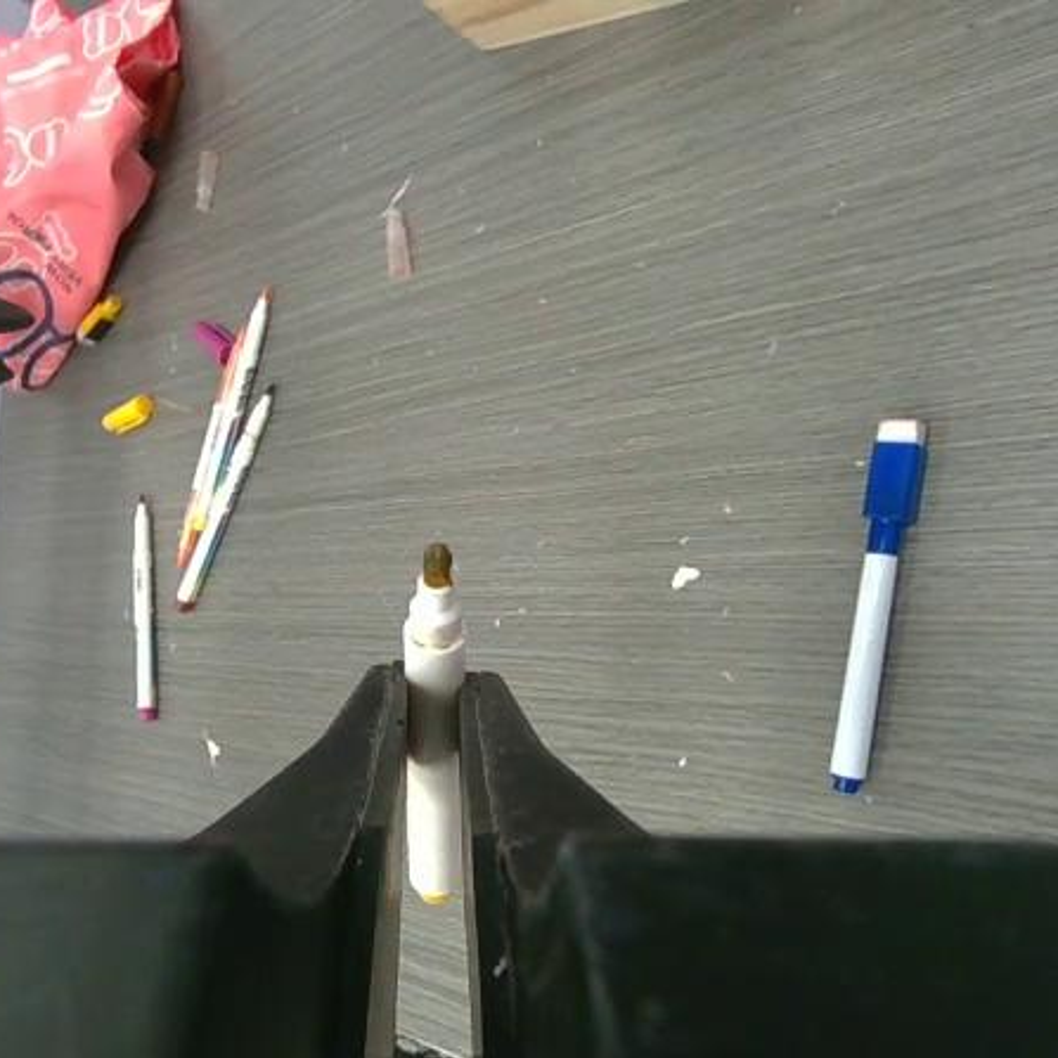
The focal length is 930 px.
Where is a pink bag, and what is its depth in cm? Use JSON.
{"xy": [27, 166], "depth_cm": 58.9}
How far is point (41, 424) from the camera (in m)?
0.665
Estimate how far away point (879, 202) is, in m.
0.291
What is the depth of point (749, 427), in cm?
31.2
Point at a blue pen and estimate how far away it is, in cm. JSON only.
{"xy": [895, 479], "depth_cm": 26.7}
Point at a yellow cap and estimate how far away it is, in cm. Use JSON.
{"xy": [126, 415], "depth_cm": 56.5}
